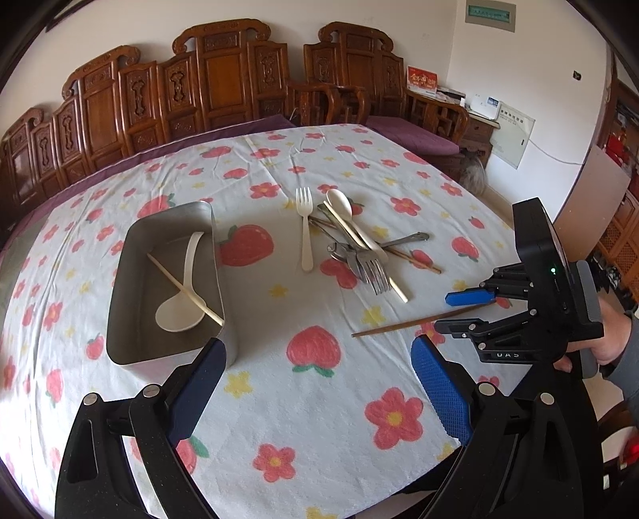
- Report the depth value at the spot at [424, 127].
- around 1231mm
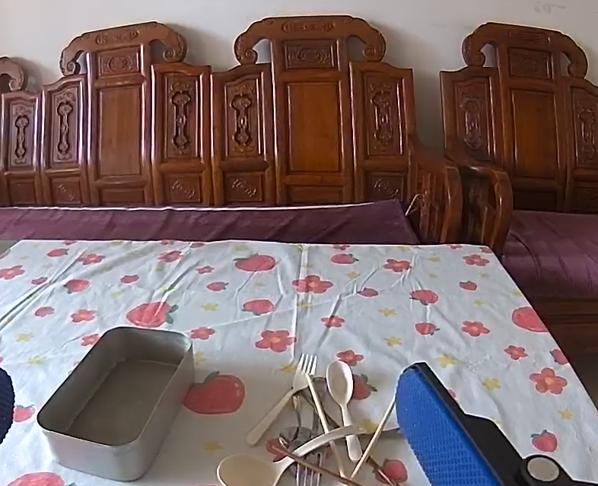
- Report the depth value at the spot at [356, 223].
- around 1399mm
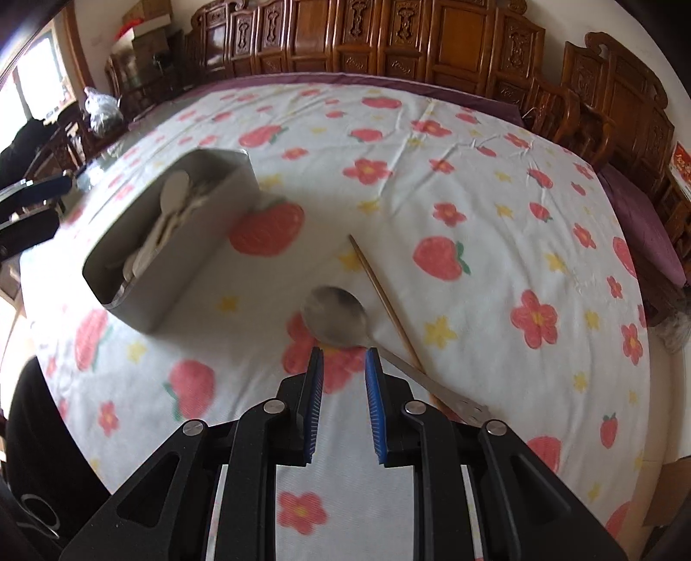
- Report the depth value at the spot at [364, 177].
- around 287mm
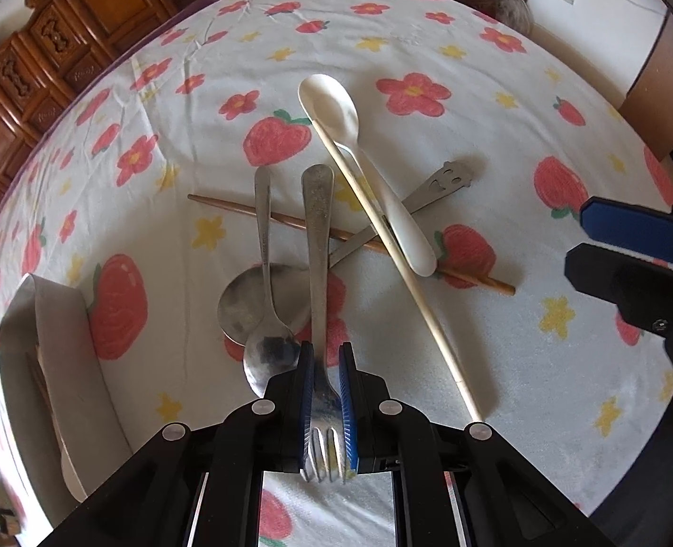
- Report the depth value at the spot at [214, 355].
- around 146mm
